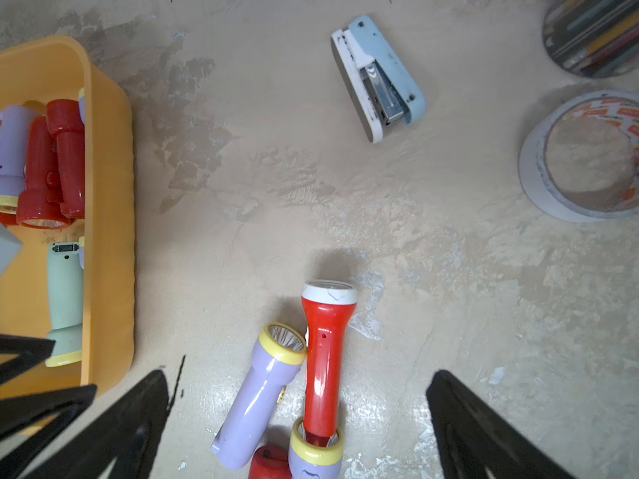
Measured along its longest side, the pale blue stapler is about 0.094 m.
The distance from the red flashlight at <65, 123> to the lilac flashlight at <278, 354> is 0.326 m.
